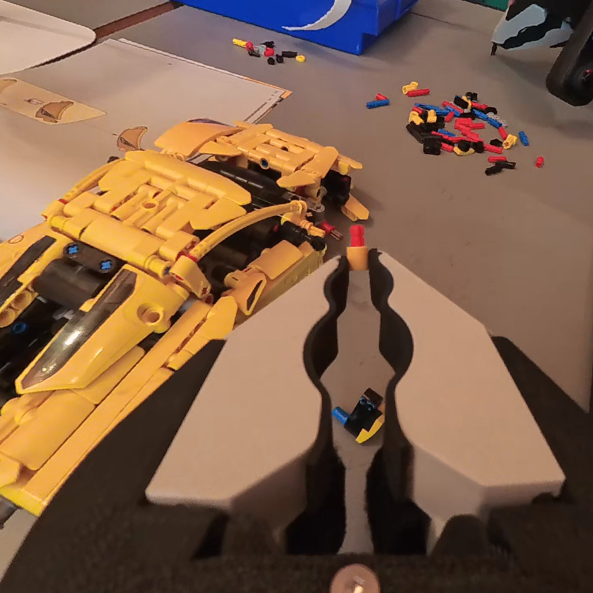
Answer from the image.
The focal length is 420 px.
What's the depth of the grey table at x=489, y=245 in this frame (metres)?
About 0.273 m.
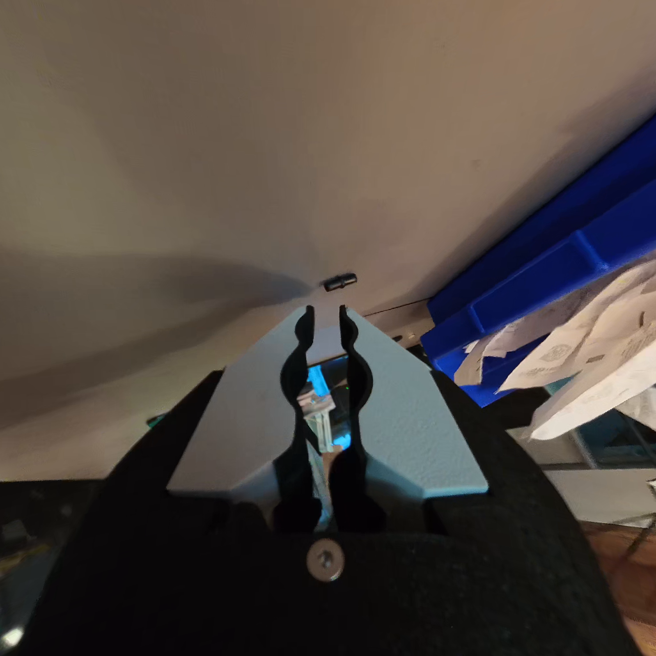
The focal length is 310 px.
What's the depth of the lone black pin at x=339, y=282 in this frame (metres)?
About 0.162 m.
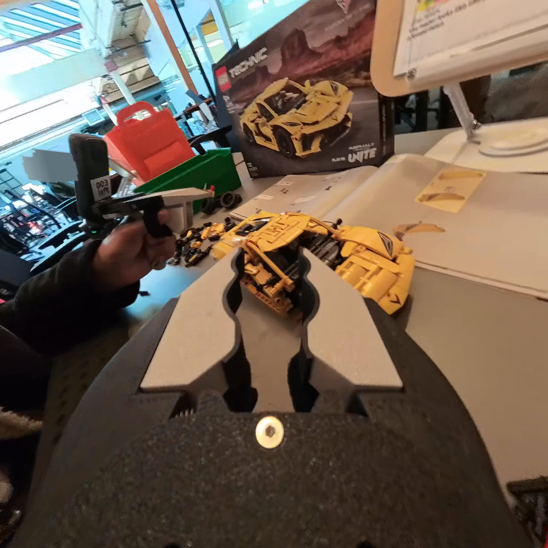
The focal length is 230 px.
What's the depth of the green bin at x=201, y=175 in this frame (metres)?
About 0.608 m.
